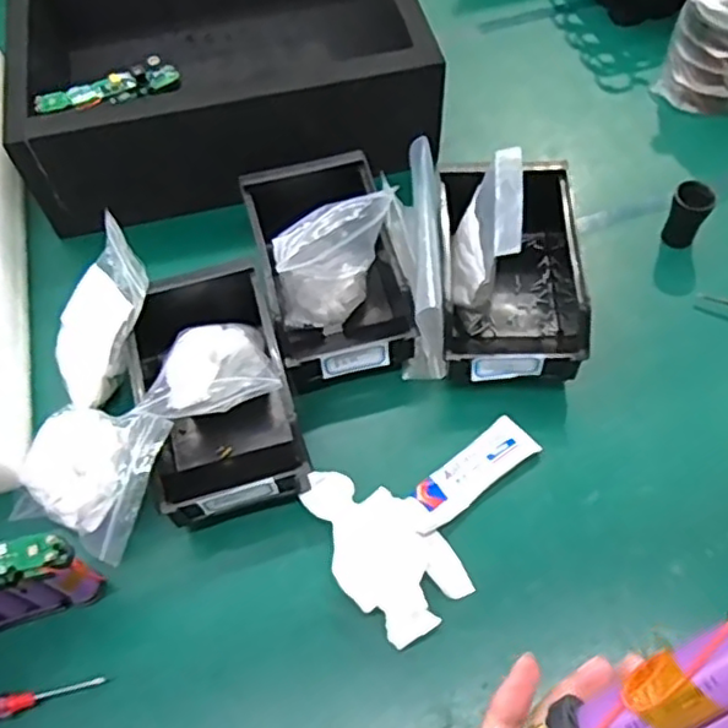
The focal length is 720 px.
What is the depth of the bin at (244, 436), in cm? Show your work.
Endpoints: (178, 276), (242, 513)
Actual size ≈ 17.9 cm
Size in the image = √((242 − 178)² + (513 − 276)²) = 245 px
Depth = focal length × actual size / size in the image = 720 × 17.9 / 245 = 52.6 cm
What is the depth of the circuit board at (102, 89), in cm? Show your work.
Endpoints: (33, 105), (178, 70)
Actual size ≈ 12.6 cm
Size in the image = √((178 − 33)² + (105 − 70)²) = 149 px
Depth = focal length × actual size / size in the image = 720 × 12.6 / 149 = 60.9 cm
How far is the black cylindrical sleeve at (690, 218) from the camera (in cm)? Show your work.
Endpoints: (702, 182), (669, 247)
Actual size ≈ 6.1 cm
Size in the image = √((702 − 669)² + (247 − 182)²) = 73 px
Depth = focal length × actual size / size in the image = 720 × 6.1 / 73 = 60.2 cm
